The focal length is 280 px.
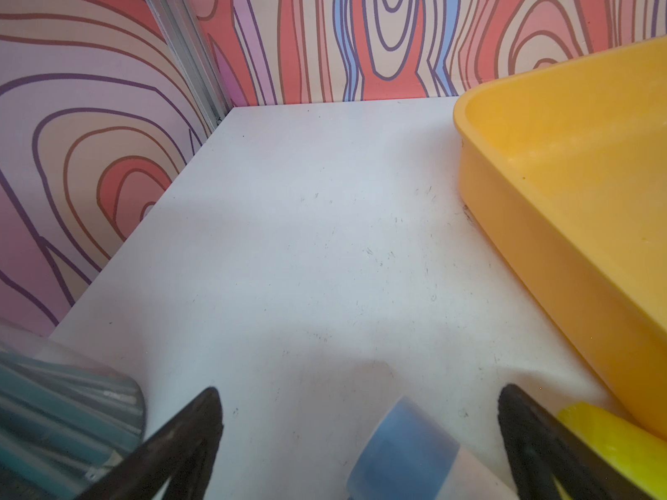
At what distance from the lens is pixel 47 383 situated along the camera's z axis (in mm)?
133

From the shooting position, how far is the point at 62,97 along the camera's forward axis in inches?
10.67

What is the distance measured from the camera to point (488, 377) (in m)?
0.15

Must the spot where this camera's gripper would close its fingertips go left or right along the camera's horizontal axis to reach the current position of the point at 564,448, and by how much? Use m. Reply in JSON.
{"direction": "right", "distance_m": 0.045}

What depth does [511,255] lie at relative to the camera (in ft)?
0.56

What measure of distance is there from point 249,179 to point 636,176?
34.8 cm

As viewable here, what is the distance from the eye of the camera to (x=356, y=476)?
0.11 m

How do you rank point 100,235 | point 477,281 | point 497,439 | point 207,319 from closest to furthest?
point 497,439
point 477,281
point 207,319
point 100,235

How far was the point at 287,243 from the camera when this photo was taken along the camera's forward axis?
0.24 m

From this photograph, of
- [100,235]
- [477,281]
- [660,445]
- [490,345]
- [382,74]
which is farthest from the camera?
[382,74]

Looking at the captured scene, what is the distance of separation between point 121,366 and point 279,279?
0.11 meters

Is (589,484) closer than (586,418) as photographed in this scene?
Yes

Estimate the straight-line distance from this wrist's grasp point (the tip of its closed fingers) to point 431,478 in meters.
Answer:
0.04

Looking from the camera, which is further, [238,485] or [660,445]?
[238,485]

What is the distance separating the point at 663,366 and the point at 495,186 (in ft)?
0.34

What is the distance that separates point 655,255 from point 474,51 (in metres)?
0.30

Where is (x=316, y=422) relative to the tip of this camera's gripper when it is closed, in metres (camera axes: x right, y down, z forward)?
(-0.017, 0.038, 0.057)

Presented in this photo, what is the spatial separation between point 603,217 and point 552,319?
3.76 inches

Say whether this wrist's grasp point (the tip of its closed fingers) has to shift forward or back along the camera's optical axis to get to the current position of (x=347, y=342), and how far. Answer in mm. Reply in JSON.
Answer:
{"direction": "forward", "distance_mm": 81}

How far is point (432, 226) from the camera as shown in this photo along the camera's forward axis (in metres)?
0.22

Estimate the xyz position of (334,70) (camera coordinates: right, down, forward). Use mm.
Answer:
(3, -238, 393)

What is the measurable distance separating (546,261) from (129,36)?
447mm

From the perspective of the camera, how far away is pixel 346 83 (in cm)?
40.1

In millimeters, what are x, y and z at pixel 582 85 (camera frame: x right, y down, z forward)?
(203, -126, 210)

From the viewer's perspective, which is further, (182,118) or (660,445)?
(182,118)

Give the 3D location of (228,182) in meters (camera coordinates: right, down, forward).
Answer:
(-0.109, -0.067, 0.305)

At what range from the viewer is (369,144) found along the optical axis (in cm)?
30.7
